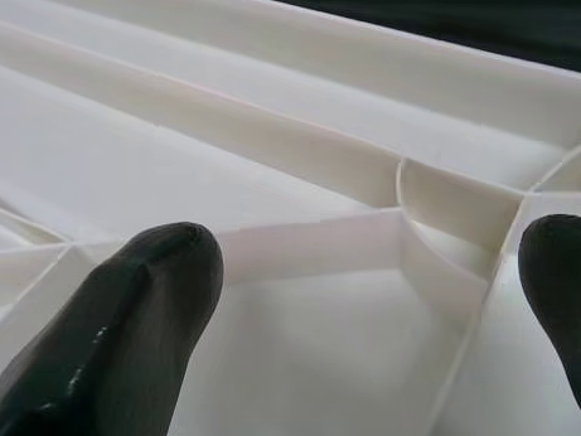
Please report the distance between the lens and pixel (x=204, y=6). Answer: The camera is 9 inches from pixel (x=204, y=6).
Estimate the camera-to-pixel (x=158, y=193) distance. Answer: I'd estimate 7 inches.
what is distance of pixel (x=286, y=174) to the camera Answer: About 7 inches.
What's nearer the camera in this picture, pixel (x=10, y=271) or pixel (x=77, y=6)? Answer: Pixel (x=10, y=271) is closest.
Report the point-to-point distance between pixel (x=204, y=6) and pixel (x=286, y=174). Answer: Close to 4 inches.
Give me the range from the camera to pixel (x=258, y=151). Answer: Roughly 7 inches from the viewpoint.
